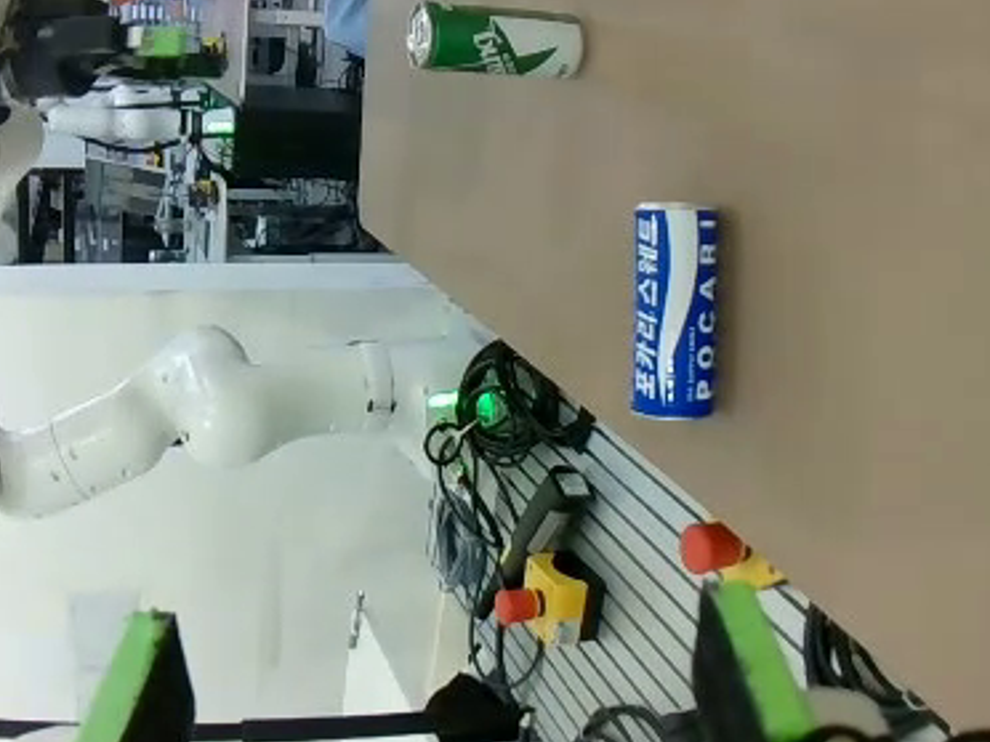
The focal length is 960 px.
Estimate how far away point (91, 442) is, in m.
1.074
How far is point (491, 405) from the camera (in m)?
1.093
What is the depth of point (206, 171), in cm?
292.2
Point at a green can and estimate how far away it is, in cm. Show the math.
Location: (493, 41)
Endpoints: (492, 75), (497, 9)
Size in pixels = √((497 − 492)² + (75 − 9)²) = 66 px
Real size ≈ 5.2 cm
Depth = focal length × real size / size in pixels = 960 × 5.2 / 66 = 75.6 cm
